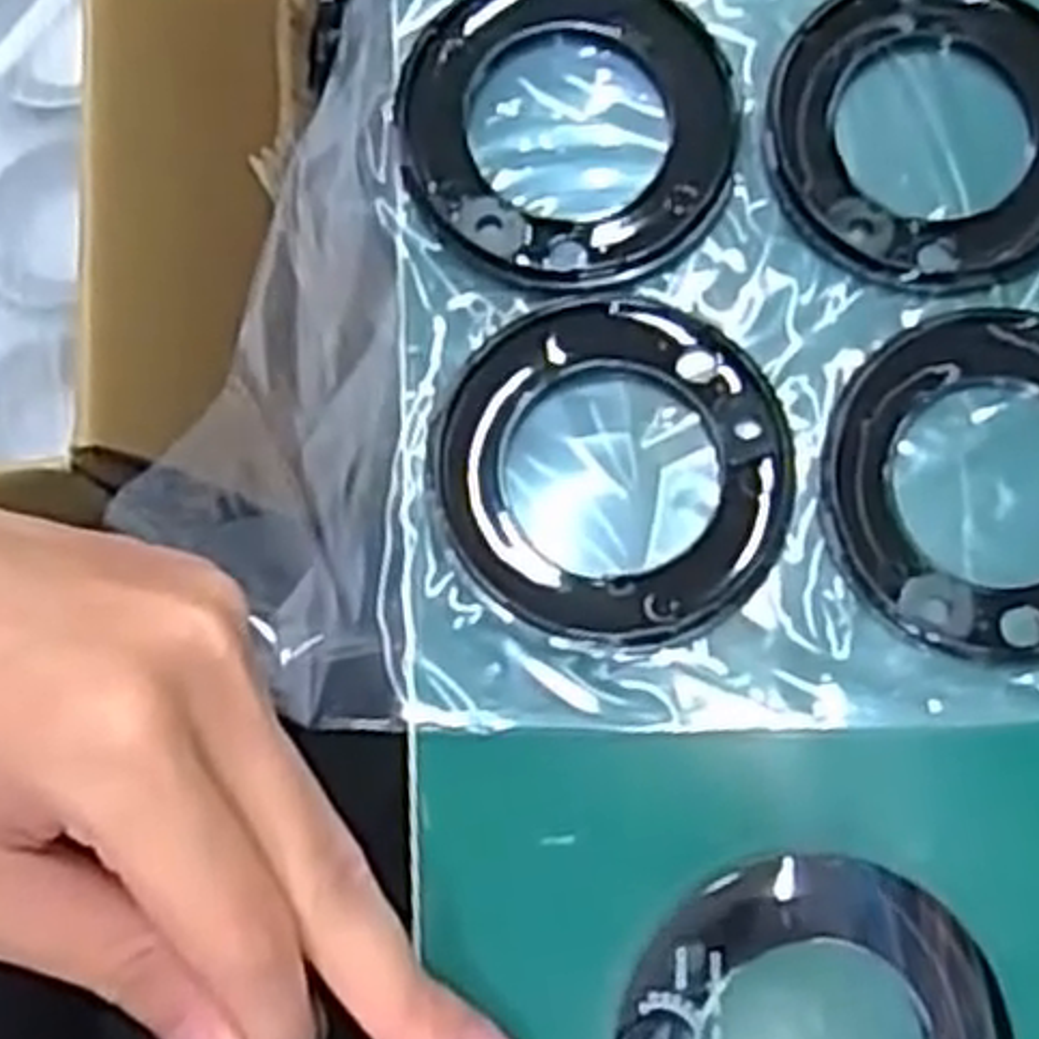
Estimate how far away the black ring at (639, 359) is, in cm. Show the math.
Opposite edges: (433, 472), (794, 472)
Physical span ≈ 7.9 cm
Apparent span = 794 - 433 = 361 px
Focal length ≈ 1450 px
Distance = focal length · physical span / apparent span = 1450 · 7.9 / 361 = 31.7 cm
